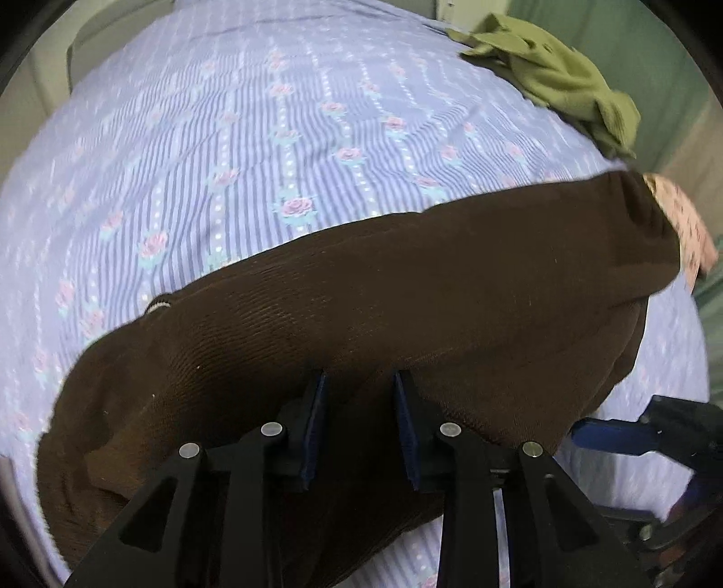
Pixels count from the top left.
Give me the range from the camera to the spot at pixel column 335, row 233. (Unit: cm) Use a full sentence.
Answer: The depth of the spot at pixel column 335, row 233 is 12.4cm.
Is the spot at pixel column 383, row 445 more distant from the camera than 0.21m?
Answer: no
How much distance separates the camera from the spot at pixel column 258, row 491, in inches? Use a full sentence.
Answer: Relative to the camera, the spot at pixel column 258, row 491 sits at a depth of 1.9in.
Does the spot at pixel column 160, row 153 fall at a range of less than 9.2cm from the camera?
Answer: no
